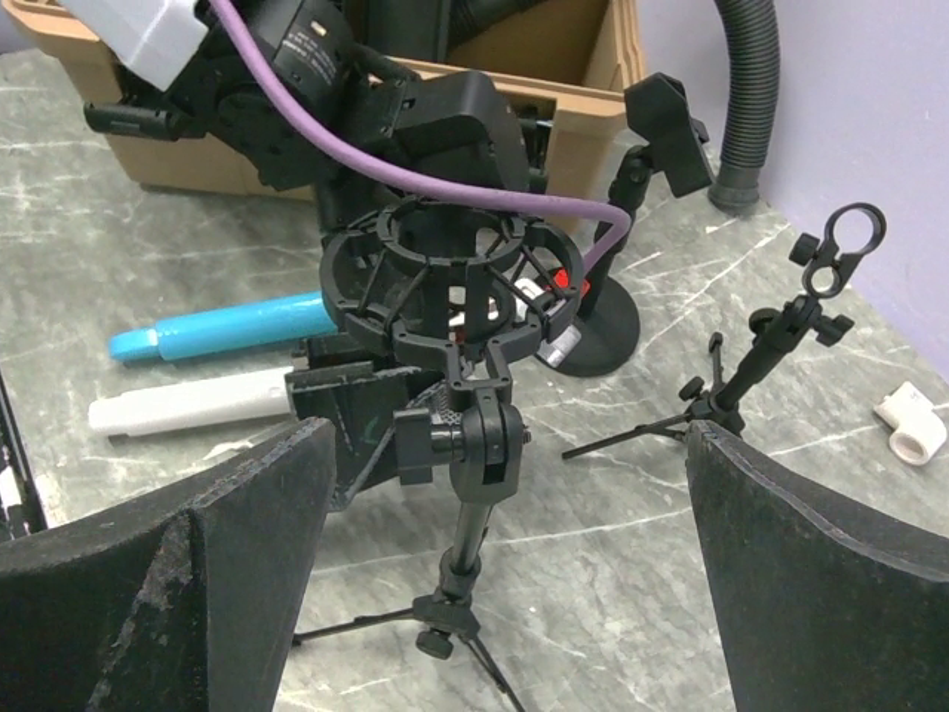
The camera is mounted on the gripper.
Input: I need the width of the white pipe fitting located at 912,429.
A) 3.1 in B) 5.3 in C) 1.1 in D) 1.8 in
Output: D
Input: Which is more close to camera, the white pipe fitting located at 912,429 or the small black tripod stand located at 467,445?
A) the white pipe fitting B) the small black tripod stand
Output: B
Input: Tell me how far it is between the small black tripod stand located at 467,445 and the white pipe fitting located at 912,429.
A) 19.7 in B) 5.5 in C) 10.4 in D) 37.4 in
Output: A
